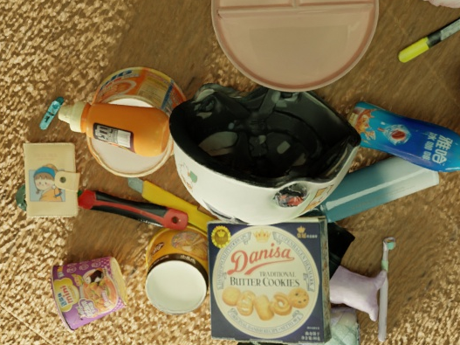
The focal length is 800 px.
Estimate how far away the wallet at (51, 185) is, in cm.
122.5
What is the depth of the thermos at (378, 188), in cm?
120.1
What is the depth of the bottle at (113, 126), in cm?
106.9
